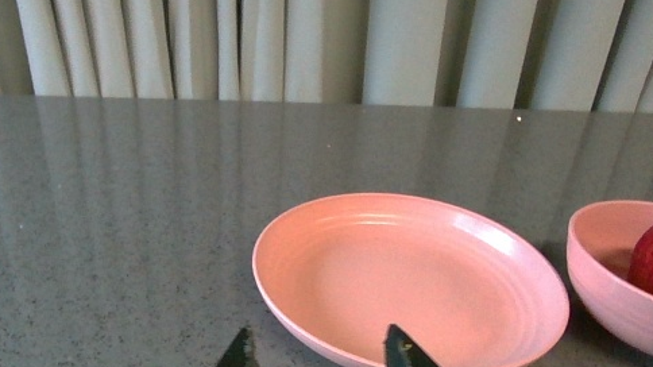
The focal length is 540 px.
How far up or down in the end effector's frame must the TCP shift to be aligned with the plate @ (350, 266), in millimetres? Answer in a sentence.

For the arm to point straight at the plate @ (350, 266), its up/down shift in the end effector's frame is 151 millimetres down.

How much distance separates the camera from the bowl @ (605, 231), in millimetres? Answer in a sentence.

The bowl @ (605, 231) lies at roughly 368 millimetres from the camera.

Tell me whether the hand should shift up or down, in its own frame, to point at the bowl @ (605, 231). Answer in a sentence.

For pointing at the bowl @ (605, 231), the required vertical shift in the gripper's frame is down.

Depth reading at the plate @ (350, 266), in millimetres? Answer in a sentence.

In camera coordinates, the plate @ (350, 266) has a depth of 383 millimetres.

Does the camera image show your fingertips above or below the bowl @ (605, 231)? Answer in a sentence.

In the camera image, the fingertips are below the bowl @ (605, 231).

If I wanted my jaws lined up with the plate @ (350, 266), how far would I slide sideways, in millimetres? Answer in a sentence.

In the left-right direction, the plate @ (350, 266) is displaced from the claw by 55 millimetres right.

